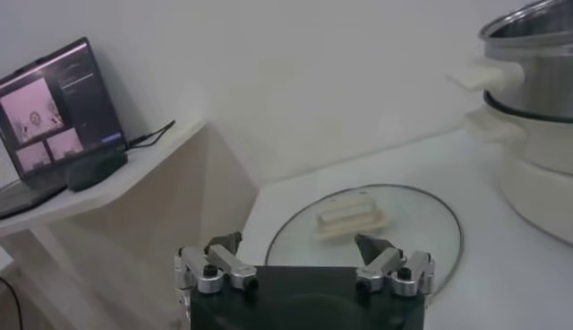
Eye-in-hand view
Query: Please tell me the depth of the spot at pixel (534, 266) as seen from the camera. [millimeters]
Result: It's about 304 mm away.
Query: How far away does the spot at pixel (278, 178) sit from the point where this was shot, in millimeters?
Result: I'd say 721 mm.
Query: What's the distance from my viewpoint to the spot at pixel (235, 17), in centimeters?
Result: The camera is 58.7 cm from the spot at pixel (235, 17).
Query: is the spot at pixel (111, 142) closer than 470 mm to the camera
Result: no
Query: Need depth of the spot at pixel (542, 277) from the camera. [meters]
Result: It's 0.292 m away.
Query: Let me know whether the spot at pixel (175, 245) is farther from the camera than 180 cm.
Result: no
